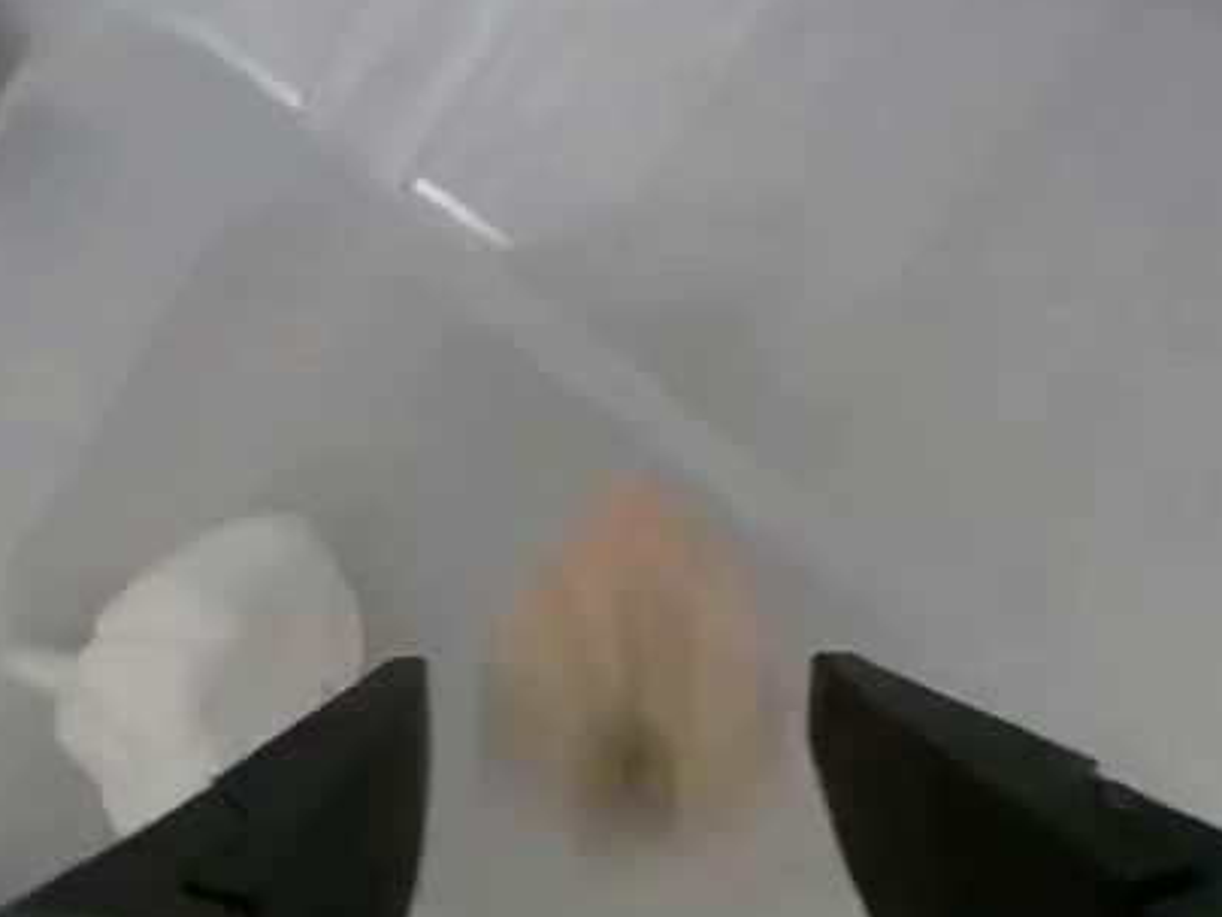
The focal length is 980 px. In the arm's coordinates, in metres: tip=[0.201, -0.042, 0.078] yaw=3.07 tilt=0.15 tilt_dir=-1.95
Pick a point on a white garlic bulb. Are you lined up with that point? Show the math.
White garlic bulb: at (216, 667)
Where the gripper would land: (553, 546)
Error right in the image: about -0.054 m
Error up in the image: about -0.007 m
Image right, in the arm's axes = (cos(yaw), sin(yaw)) = (cos(3.07), sin(3.07)) = (-0.997, 0.072)
Image up, in the arm's axes = (-sin(yaw), cos(yaw)) = (-0.072, -0.997)
Move = error right * image right + error up * image up = -0.054 * (-0.997, 0.072) + (-0.007) * (-0.072, -0.997) = (0.054, 0.003) m
Goal = tip + move = (0.201, -0.042) + (0.054, 0.003) = (0.255, -0.039) m
Length of the move = sqrt(0.054^2 + 0.003^2) = 0.054 m
Lined up (within 0.02 m)? 0.054 >= 0.02, so no
